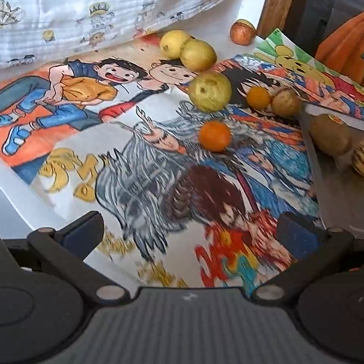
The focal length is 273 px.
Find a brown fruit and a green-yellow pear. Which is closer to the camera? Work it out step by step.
Brown fruit: pixel (286, 102), depth: about 35.6 cm
Green-yellow pear: pixel (210, 91), depth: about 30.7 cm
Compare the depths: 30.7 < 35.6
Closer: green-yellow pear
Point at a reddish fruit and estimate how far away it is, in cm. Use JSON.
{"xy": [243, 32], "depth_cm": 63.2}
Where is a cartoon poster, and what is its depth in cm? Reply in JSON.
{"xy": [78, 99], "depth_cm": 29.9}
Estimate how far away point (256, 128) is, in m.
0.336
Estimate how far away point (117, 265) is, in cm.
14.6
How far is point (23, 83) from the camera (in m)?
0.285
